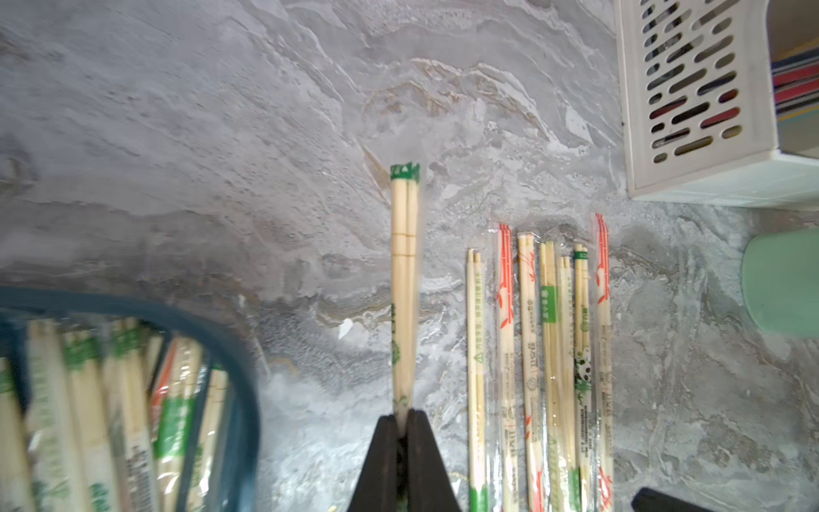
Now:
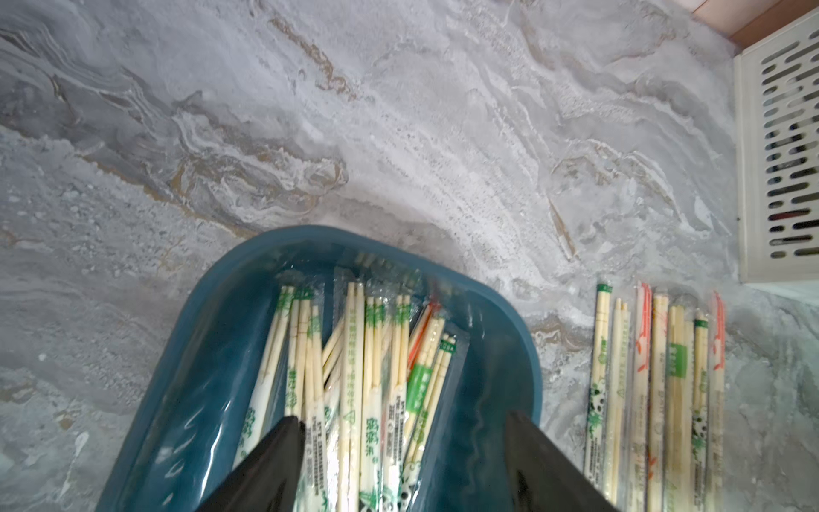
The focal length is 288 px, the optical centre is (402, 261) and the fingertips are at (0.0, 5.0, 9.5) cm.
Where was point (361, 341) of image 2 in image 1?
[63, 393]
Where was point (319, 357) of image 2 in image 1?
[13, 424]
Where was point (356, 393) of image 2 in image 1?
[66, 459]
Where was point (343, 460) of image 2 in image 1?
out of view
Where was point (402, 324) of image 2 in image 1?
[127, 356]
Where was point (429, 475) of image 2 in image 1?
out of view
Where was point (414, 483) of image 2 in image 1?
out of view
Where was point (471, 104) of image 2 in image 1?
[226, 39]
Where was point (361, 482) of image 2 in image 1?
out of view
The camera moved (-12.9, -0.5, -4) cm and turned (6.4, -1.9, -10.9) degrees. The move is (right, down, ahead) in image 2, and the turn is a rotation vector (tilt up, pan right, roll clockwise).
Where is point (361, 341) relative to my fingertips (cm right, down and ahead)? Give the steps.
In image 1: (63, 393)
Lens distortion: small
Corrected for the turn = (63, 393) rotated by (-6.4, 1.9, 10.9) degrees = (49, 360)
Shift in x = 49 - 361 = -312 px
Pixels from centre = 49 - 402 = -353 px
Depth = (focal length · move right - pixels from centre · move ahead) / shift = (288 · (-12.9) - (-353) · (-4)) / (-312) = (-3715.2 - 1412) / (-312) = -5127.2 / (-312) = 16.4 cm
Right of the camera ≈ -2.3 cm
Down from the camera ≈ 4.3 cm
Offset = (right, down, depth) - fingertips = (-2.3, 4.3, 16.4) - (0.0, 5.0, 9.5) = (-2.3, -0.7, 6.9) cm
Would closing now pinch that exact spot? no
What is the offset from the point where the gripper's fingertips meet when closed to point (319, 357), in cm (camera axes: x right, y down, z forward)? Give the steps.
In image 1: (13, 424)
Lens distortion: small
Corrected for the turn = (13, 424) rotated by (-6.4, 1.9, 10.9) degrees = (-8, 381)
Shift in x = -8 - 319 = -327 px
Pixels from centre = -8 - 402 = -410 px
Depth = (focal length · move right - pixels from centre · move ahead) / shift = (288 · (-12.9) - (-410) · (-4)) / (-327) = (-3715.2 - 1640) / (-327) = -5355.2 / (-327) = 16.4 cm
Right of the camera ≈ -4.7 cm
Down from the camera ≈ 5.1 cm
Offset = (right, down, depth) - fingertips = (-4.7, 5.1, 16.4) - (0.0, 5.0, 9.5) = (-4.7, 0.1, 6.9) cm
Would closing now pinch that exact spot? no
